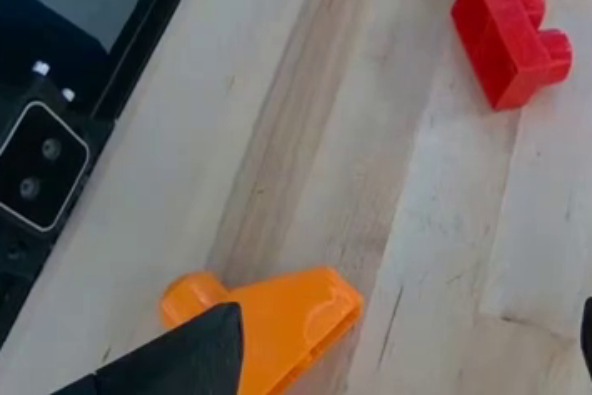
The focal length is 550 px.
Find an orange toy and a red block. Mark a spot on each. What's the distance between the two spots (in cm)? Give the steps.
Orange toy: at (301, 307), depth: about 20.2 cm
Red block: at (519, 55), depth: about 24.5 cm
Offset in the image plane: about 14.3 cm
Depth offset = 24.5 - 20.2 = 4.3 cm
Straight-line distance = sqrt(offset in the image plane^2 + depth offset^2) = sqrt(14.3^2 + 4.3^2) = 14.9 cm
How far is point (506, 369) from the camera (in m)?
0.228
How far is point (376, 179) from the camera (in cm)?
25.7
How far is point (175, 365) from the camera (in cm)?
7.7
